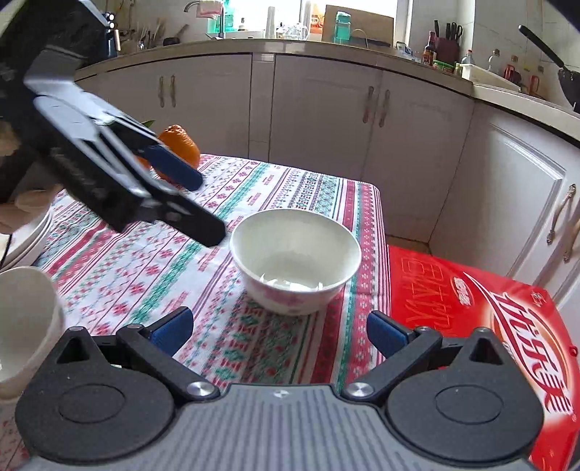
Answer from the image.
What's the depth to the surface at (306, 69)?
about 31.0 inches

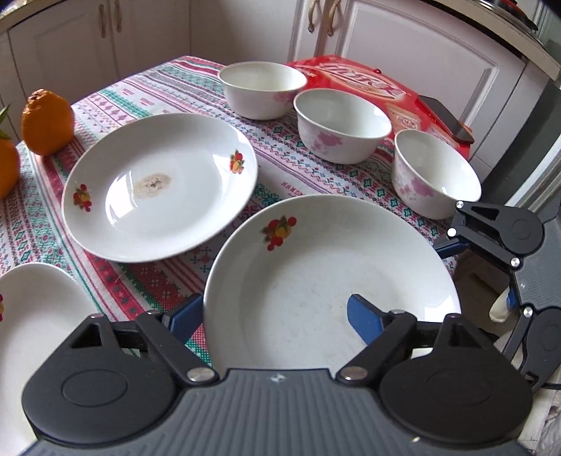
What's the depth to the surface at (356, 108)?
about 11.1 inches

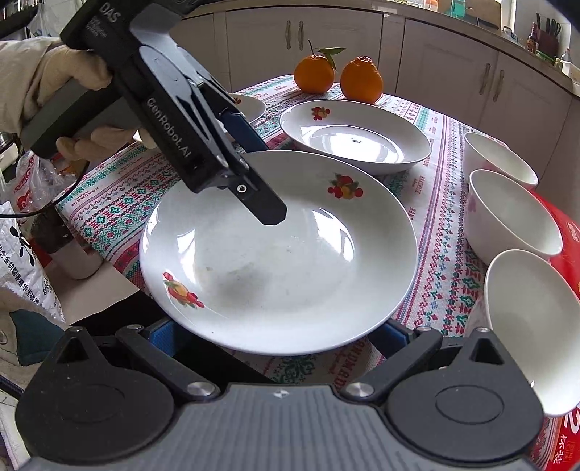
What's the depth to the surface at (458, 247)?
about 7.8 inches

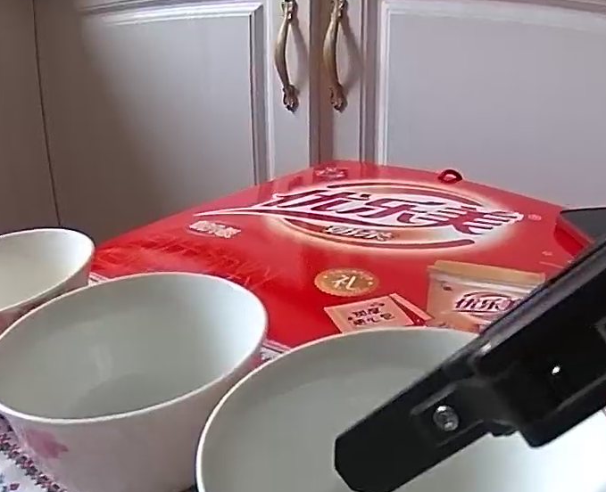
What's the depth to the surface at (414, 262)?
about 17.4 inches

